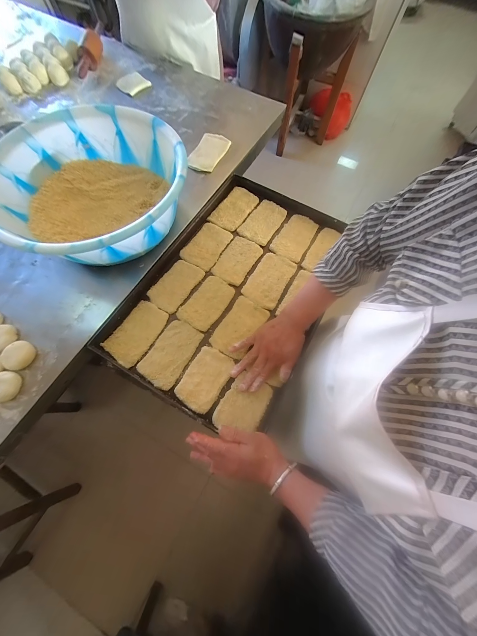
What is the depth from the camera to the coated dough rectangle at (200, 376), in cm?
47.9
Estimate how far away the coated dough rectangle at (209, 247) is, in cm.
59.2
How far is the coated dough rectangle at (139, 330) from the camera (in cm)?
50.7
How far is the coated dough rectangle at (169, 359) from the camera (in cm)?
49.4
